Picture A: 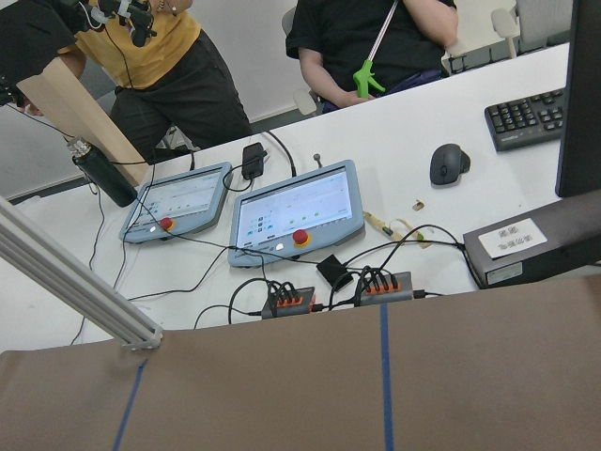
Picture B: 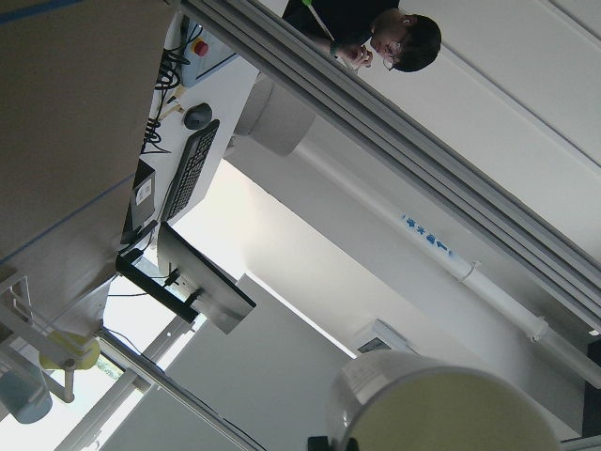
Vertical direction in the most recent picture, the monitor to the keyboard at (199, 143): up.
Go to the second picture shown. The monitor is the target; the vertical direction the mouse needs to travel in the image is down.
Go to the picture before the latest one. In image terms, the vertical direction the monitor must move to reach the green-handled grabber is up.
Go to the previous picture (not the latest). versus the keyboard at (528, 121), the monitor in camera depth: closer
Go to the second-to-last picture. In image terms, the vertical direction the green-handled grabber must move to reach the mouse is down.
